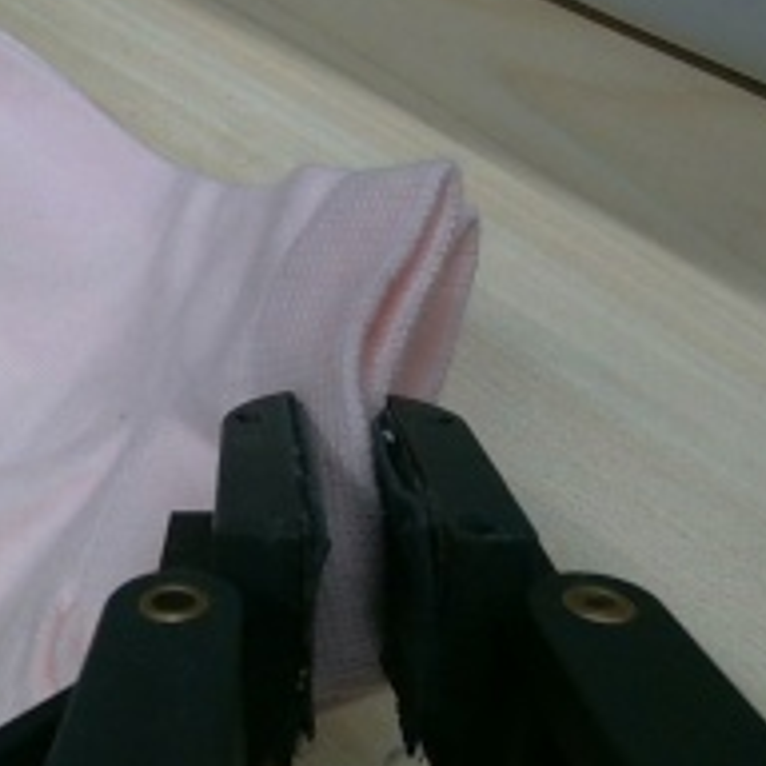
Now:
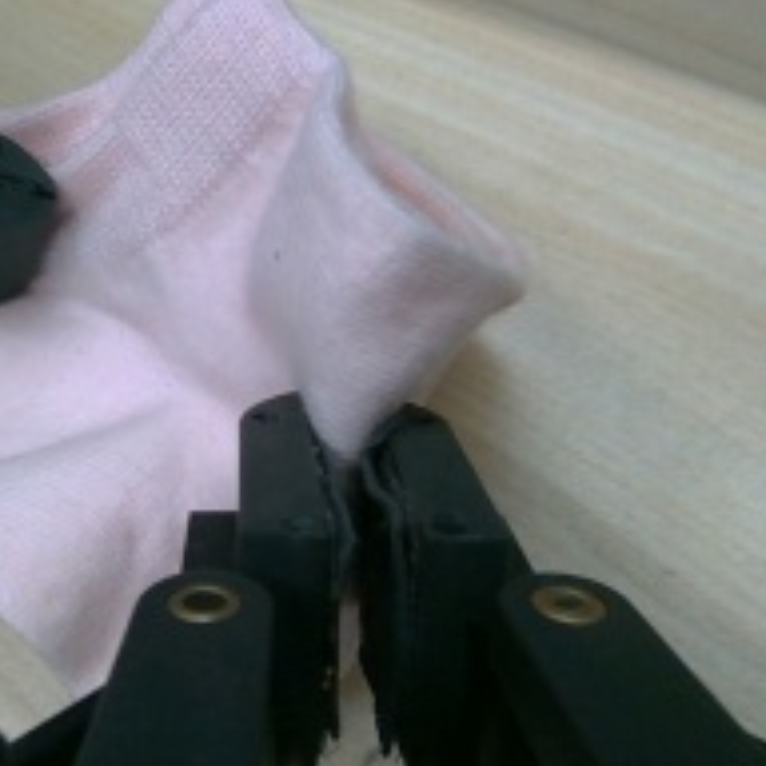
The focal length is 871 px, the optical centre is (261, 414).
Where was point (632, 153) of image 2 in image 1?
[293, 129]
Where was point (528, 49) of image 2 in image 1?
[227, 40]
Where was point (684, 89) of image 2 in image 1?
[337, 84]
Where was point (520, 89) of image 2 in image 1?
[217, 71]
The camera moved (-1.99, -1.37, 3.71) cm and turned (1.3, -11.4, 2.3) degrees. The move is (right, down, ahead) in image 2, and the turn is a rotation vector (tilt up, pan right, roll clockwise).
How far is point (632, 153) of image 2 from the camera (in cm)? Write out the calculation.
In image 1: (293, 129)
Lens distortion: small
Without the rotation = (293, 129) rotated by (-1.3, 11.4, -2.3) degrees = (458, 139)
Disparity in x = 458 − 632 = -174 px
Pixels from centre = 458 − 261 = 197 px
Depth = (focal length × move right − pixels from centre × move ahead) ÷ disparity = (871 × (-1.99) − 197 × 3.71) ÷ (-174) = (-1733.29 − 730.87) ÷ (-174) = -2464.16 ÷ (-174) = 14.2 cm
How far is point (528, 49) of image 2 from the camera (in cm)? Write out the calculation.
In image 1: (227, 40)
Lens distortion: small
Without the rotation = (227, 40) rotated by (-1.3, 11.4, -2.3) degrees = (386, 58)
Disparity in x = 386 − 528 = -142 px
Pixels from centre = 386 − 261 = 125 px
Depth = (focal length × move right − pixels from centre × move ahead) ÷ disparity = (871 × (-1.99) − 125 × 3.71) ÷ (-142) = (-1733.29 − 463.75) ÷ (-142) = -2197.04 ÷ (-142) = 15.5 cm
